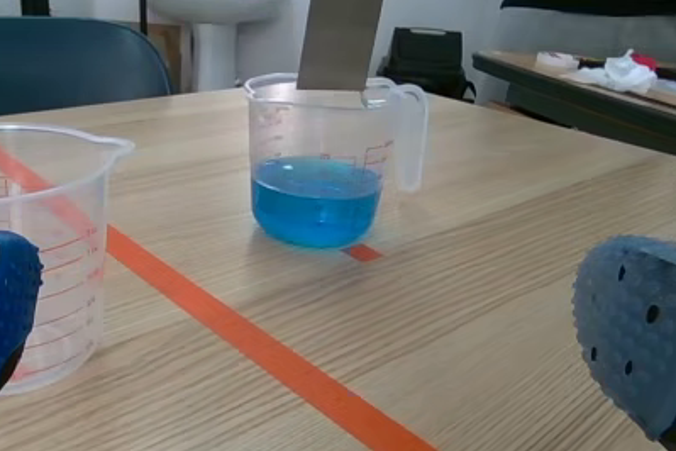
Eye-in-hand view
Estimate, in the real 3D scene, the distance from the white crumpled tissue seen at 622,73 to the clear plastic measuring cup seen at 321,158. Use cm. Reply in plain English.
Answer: Approximately 85.8 cm.
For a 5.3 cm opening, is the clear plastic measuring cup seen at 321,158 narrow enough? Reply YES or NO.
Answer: NO
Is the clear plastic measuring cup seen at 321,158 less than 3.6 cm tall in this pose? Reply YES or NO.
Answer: NO
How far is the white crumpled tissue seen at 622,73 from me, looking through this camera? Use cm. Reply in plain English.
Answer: I'd say 99.6 cm.
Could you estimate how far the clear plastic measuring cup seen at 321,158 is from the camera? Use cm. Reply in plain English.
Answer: Roughly 36.3 cm from the viewpoint.
